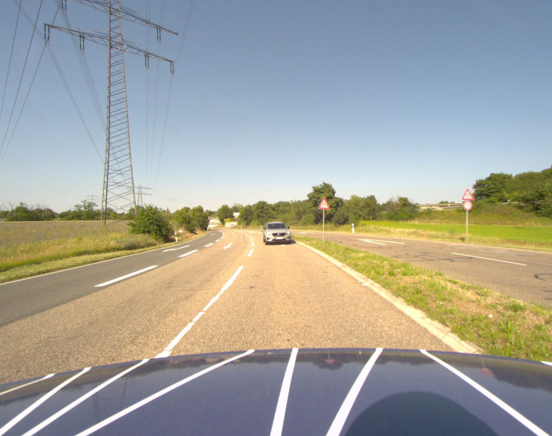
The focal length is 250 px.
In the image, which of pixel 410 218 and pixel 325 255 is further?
pixel 410 218

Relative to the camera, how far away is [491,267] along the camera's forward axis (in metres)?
7.35

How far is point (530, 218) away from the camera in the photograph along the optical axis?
3896cm

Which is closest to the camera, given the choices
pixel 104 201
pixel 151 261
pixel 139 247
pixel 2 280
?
pixel 2 280

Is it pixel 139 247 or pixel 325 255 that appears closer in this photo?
pixel 325 255

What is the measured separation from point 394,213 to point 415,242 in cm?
5210

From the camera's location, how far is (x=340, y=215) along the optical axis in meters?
41.1

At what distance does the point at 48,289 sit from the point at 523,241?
2581 centimetres

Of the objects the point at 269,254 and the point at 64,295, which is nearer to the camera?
the point at 64,295

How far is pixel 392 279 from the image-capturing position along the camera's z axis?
560 centimetres

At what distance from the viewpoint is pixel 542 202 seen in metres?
40.1

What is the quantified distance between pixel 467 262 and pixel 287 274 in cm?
657

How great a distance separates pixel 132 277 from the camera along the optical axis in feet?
28.5

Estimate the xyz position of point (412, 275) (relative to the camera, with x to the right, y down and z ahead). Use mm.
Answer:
(3465, 1438, 5956)

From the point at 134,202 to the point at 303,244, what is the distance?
52.0 metres

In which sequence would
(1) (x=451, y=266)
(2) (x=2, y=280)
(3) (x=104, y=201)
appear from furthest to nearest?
1. (3) (x=104, y=201)
2. (2) (x=2, y=280)
3. (1) (x=451, y=266)

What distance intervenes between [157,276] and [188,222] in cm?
4510

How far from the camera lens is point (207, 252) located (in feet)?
50.7

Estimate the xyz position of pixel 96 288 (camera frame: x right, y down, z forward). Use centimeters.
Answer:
(-495, 199, 734)

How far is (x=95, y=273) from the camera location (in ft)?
32.7

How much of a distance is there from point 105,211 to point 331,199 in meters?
50.6

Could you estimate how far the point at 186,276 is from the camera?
8.36 metres

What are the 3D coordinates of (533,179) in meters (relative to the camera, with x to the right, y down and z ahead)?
(77.77, -11.74, 68.94)
